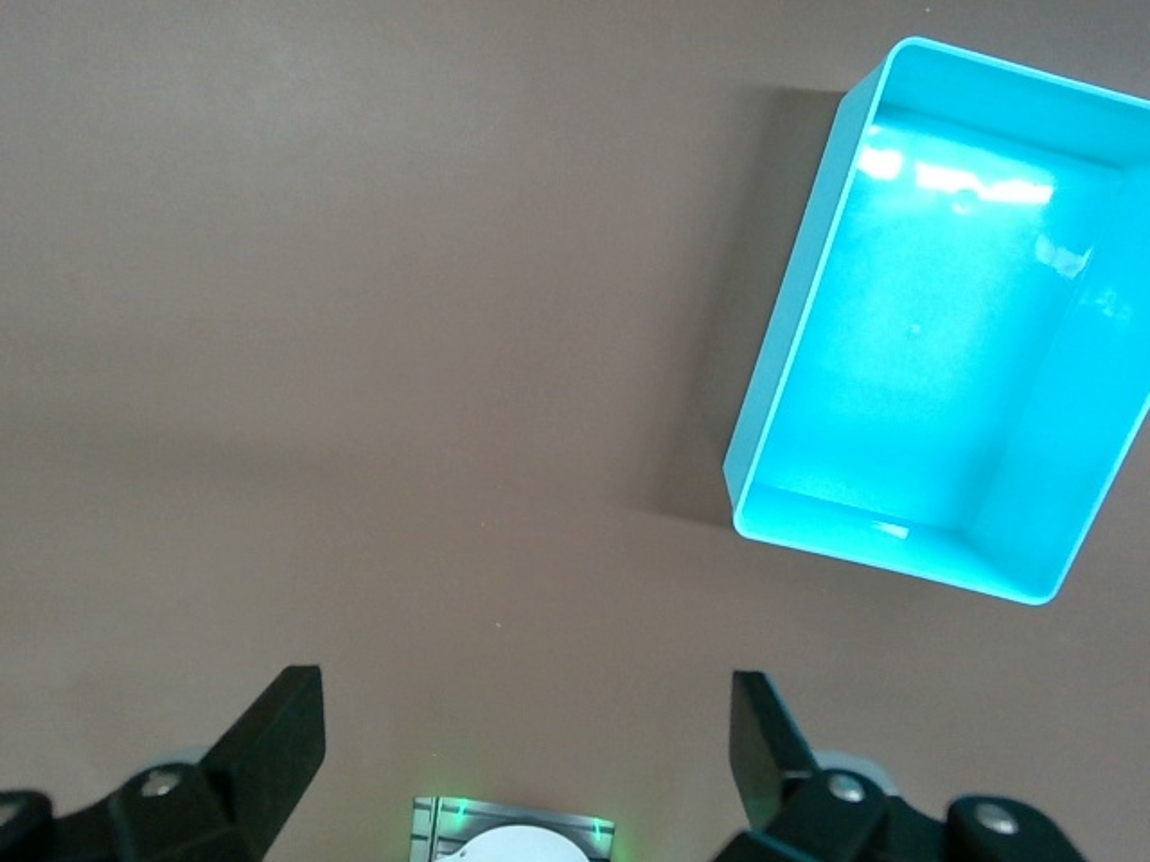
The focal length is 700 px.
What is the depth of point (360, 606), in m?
0.609
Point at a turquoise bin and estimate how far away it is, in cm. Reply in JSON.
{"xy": [944, 408], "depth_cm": 55.8}
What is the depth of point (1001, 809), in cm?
9.5
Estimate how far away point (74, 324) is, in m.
0.545
